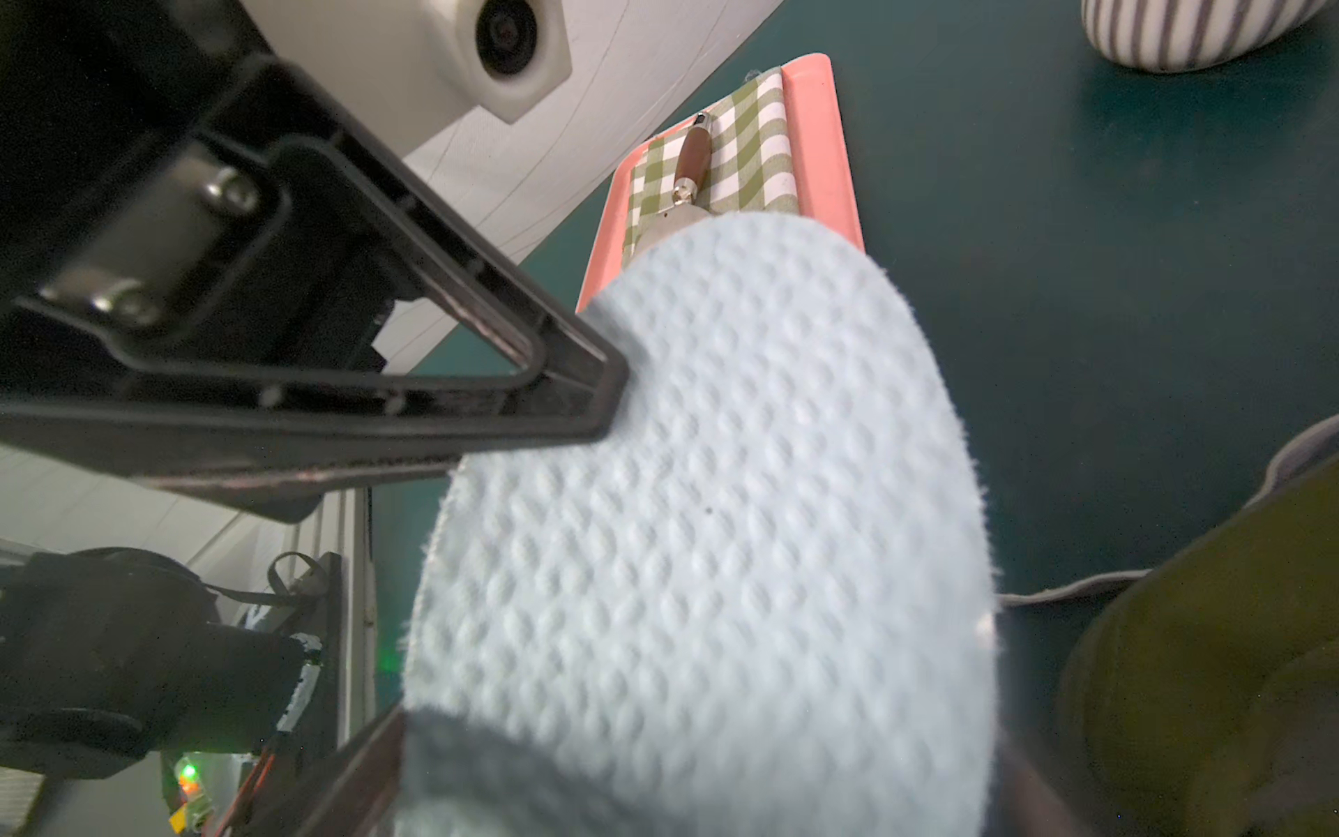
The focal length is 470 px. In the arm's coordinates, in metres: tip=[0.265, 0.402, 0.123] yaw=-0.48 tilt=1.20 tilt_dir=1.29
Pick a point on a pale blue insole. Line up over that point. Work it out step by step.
Pale blue insole: at (723, 506)
Going straight down, the gripper lands at: (700, 684)
Gap right in the image: about 0.023 m
Gap up in the image: about 0.012 m
Image right, in the arm's axes = (cos(yaw), sin(yaw)) = (cos(-0.48), sin(-0.48)) = (0.887, -0.462)
Image up, in the arm's axes = (-sin(yaw), cos(yaw)) = (0.462, 0.887)
Move = gap right * image right + gap up * image up = 0.023 * (0.887, -0.462) + 0.012 * (0.462, 0.887) = (0.026, 0.000) m
Goal = tip + move = (0.265, 0.402) + (0.026, 0.000) = (0.291, 0.402) m
Length of the move = sqrt(0.026^2 + 0.000^2) = 0.026 m
Already lined up (within 0.02 m)? 0.026 >= 0.02, so no
